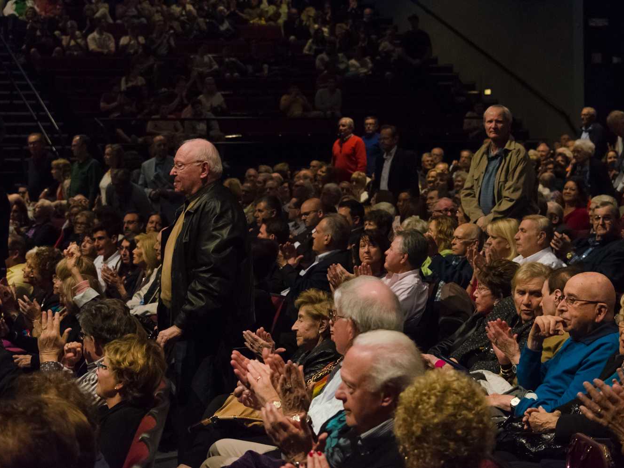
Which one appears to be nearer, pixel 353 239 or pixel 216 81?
pixel 353 239

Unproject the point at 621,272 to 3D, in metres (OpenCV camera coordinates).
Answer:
(1.97, 0.24, 6.13)

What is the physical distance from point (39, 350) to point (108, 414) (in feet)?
3.52

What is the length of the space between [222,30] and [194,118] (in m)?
4.66

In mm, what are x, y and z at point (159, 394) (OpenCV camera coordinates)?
(-536, 567, 3390)

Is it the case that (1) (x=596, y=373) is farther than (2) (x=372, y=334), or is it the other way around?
(1) (x=596, y=373)

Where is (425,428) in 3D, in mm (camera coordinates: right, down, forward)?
(267, 460, 2274)

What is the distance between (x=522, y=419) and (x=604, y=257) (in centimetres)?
280

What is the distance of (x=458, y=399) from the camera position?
7.52 ft

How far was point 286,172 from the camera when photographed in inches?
449

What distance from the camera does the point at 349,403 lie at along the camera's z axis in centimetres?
271

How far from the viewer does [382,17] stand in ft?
63.4

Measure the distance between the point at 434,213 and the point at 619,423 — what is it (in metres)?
4.93

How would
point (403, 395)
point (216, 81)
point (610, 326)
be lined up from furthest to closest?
point (216, 81), point (610, 326), point (403, 395)

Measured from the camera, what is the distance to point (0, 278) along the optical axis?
21.0 ft

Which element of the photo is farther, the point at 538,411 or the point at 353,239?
the point at 353,239

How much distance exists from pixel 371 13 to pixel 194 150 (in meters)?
14.8

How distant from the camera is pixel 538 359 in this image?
3876mm

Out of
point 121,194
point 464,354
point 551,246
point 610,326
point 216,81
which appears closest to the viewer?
point 610,326

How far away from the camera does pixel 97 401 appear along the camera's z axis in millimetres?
3537

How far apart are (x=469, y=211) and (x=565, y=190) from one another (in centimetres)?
157

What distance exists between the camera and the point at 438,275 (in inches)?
238

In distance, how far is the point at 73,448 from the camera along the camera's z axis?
2.31 metres
